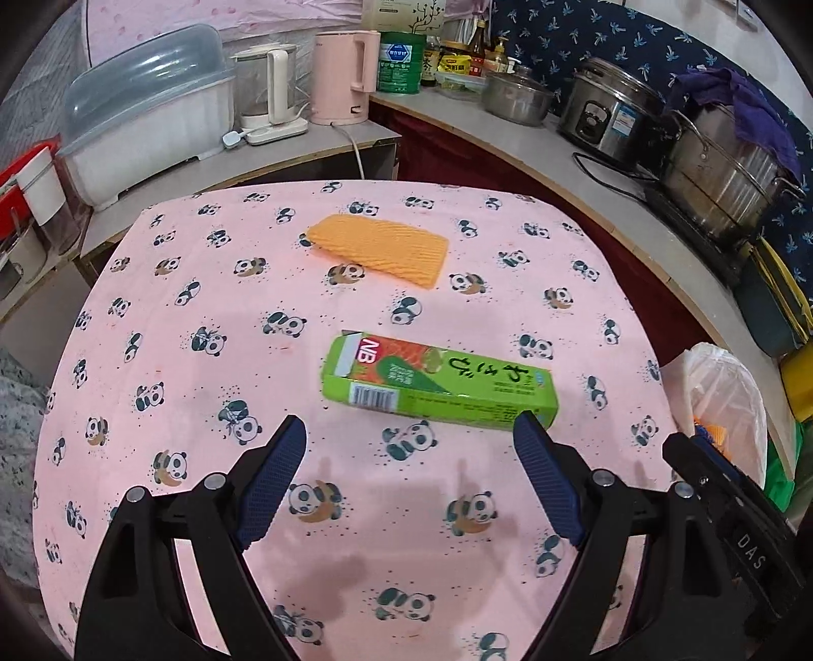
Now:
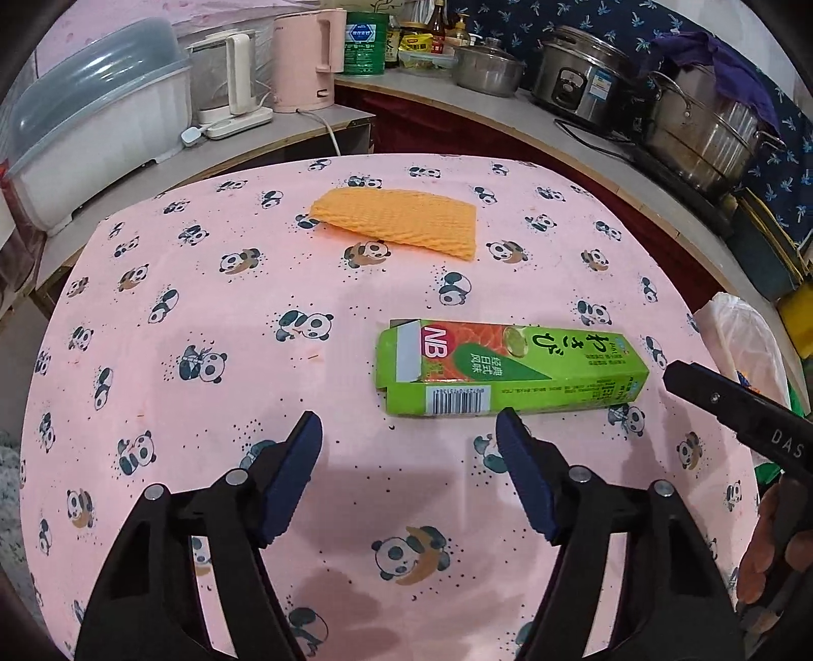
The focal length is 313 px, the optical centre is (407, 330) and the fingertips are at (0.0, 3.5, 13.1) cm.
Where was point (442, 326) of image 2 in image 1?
[377, 340]
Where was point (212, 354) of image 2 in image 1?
[217, 335]
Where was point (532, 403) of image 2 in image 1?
[434, 412]
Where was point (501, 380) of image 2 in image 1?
[408, 387]
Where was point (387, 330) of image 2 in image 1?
[340, 337]
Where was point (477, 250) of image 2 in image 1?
[438, 280]
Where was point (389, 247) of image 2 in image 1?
[364, 270]
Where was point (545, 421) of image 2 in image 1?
[448, 429]
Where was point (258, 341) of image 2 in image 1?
[250, 331]
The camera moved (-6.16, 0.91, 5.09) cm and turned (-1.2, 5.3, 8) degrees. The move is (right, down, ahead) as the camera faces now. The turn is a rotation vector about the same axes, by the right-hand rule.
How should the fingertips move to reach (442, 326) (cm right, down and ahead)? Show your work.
Match in image 1: (377, 340)
Lens distortion: small
Without the rotation = (377, 340) rotated by (1.2, -5.3, -8) degrees = (349, 340)
Shift in x = 349 - 442 = -93 px
Pixels from centre = 349 - 407 = -58 px
Depth = (focal length · move right - pixels from centre · move ahead) / shift = (313 · (-6.16) - (-58) · 5.09) / (-93) = (-1928.08 - (-295.22)) / (-93) = -1632.86 / (-93) = 17.6 cm
Right of the camera = (x - centre x) · depth / focal length = (442 - 407) · 17.6 / 313 = 2.0 cm
Down from the camera = (y - centre y) · depth / focal length = (326 - 330) · 17.6 / 313 = -0.2 cm
Offset = (right, down, depth) - fingertips = (2.0, -0.2, 17.6) - (0.0, 3.5, 13.1) = (2.0, -3.7, 4.5) cm
Would closing now pinch that exact spot? no
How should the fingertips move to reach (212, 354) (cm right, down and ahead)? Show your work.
Match in image 1: (217, 335)
Lens distortion: too large to triangulate
Depth by eye ≈ 16.9 cm
Right of the camera ≈ -12.2 cm
Down from the camera ≈ 1.5 cm
Offset = (right, down, depth) - fingertips = (-12.2, 1.5, 16.9) - (0.0, 3.5, 13.1) = (-12.2, -2.0, 3.8) cm
Would closing now pinch that exact spot? no
